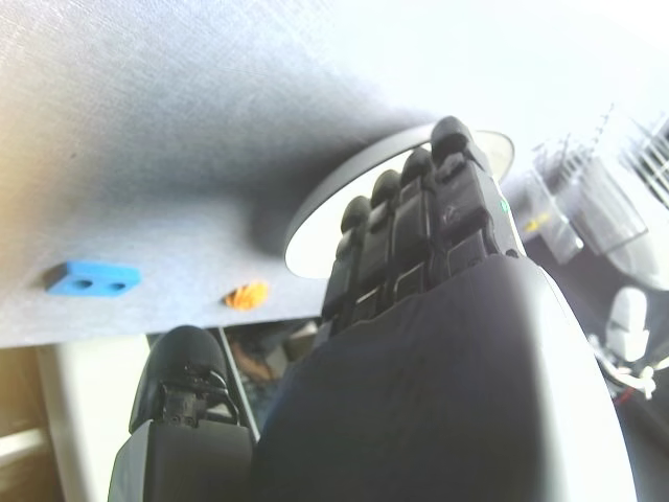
1. I need the actual distance from the spot at (538, 132) to the spot at (289, 164), not the on-screen one.
[1] 46.2 centimeters
[2] 24.0 centimeters
[3] 89.2 centimeters
[2]
2. closer to camera: the spot at (97, 302) or the spot at (289, 164)?
[1] the spot at (289, 164)
[2] the spot at (97, 302)
[1]
3. How far off is the spot at (3, 150) from whoever took this picture?
[1] 18.9 centimeters
[2] 4.1 centimeters
[3] 6.9 centimeters
[4] 11.4 centimeters
[4]
4. What is the depth value of the spot at (263, 212)?
[1] 4.8 centimeters
[2] 22.9 centimeters
[3] 50.0 centimeters
[4] 10.5 centimeters
[2]
5. The spot at (276, 296) — depth?
[1] 73.9 centimeters
[2] 40.6 centimeters
[2]
6. In this picture, how far from the camera is the spot at (538, 132)?
[1] 51.0 centimeters
[2] 30.9 centimeters
[2]
